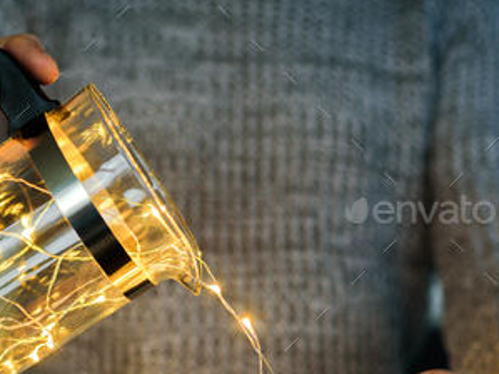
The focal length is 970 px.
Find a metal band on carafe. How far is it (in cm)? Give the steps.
Pixel: (80, 207)
Edges: (27, 124), (136, 296)
Size in pixels = √((136 − 27)² + (296 − 124)²) = 204 px
True size ≈ 9.5 cm
Depth = focal length × true size / size in pixels = 970 × 9.5 / 204 = 45.2 cm
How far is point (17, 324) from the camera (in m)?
0.486
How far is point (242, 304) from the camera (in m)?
0.702
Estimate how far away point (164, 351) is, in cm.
70.0
